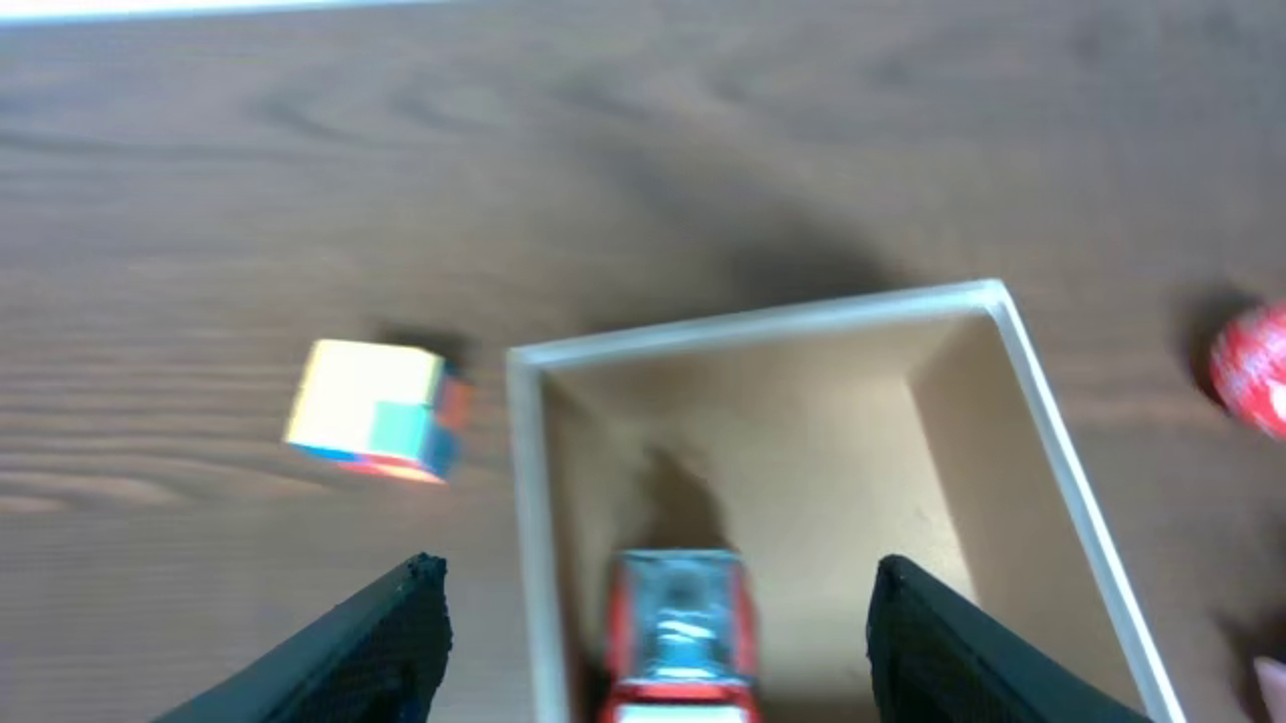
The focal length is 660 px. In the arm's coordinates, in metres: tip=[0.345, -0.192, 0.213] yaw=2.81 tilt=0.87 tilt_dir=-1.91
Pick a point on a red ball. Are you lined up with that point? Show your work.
Red ball: at (1248, 354)
Where the gripper would land, going straight down: (641, 626)
Offset right in the image ≈ 0.276 m
Offset up in the image ≈ 0.118 m
Image right, in the arm's axes = (cos(yaw), sin(yaw)) = (cos(2.81), sin(2.81)) = (-0.946, 0.326)
Image up, in the arm's axes = (-sin(yaw), cos(yaw)) = (-0.326, -0.946)
Move = offset right · image right + offset up · image up = 0.276 · (-0.946, 0.326) + 0.118 · (-0.326, -0.946) = (-0.300, -0.022) m
New position = tip + move = (0.345, -0.192) + (-0.300, -0.022) = (0.045, -0.214) m
Length of the move = √((-0.300)² + (-0.022)²) = 0.301 m
Lined up (within 0.02 m)? 0.301 ≥ 0.02, so no
